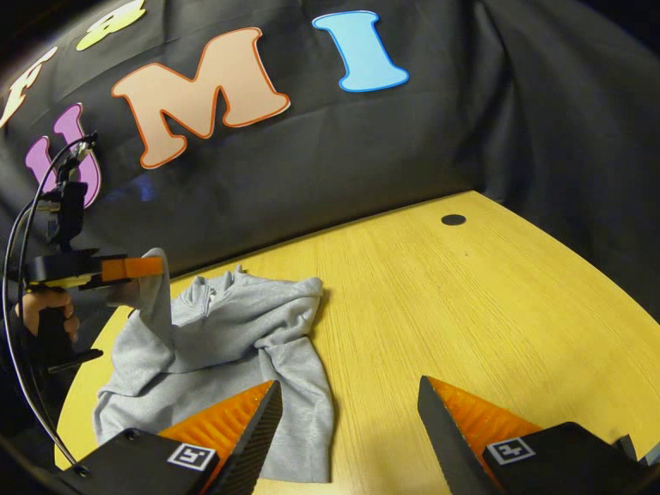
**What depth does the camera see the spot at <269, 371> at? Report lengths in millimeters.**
307 millimeters

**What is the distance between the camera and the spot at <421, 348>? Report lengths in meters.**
0.302 meters

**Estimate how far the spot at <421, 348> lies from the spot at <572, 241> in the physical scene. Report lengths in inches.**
25.8 inches

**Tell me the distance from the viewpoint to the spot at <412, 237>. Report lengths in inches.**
21.2 inches

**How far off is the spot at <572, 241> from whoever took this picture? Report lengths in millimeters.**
559 millimeters

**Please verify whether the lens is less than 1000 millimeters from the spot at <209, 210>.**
yes

